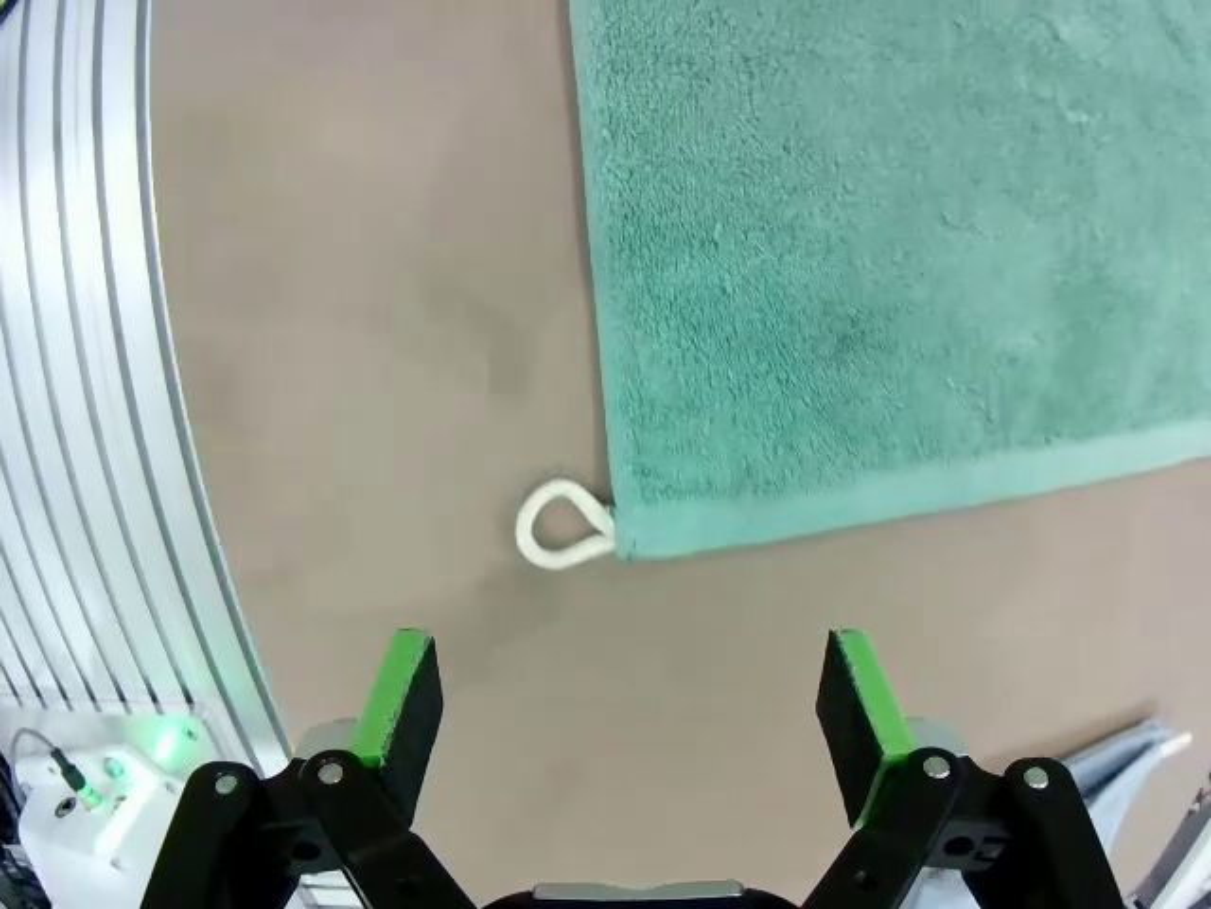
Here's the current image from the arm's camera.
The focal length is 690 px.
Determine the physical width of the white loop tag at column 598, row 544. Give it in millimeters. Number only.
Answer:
30
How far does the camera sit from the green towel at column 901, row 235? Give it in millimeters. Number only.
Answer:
190
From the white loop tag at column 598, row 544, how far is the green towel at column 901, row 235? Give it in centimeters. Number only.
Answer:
13.4
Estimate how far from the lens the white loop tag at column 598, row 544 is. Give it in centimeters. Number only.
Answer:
21.0
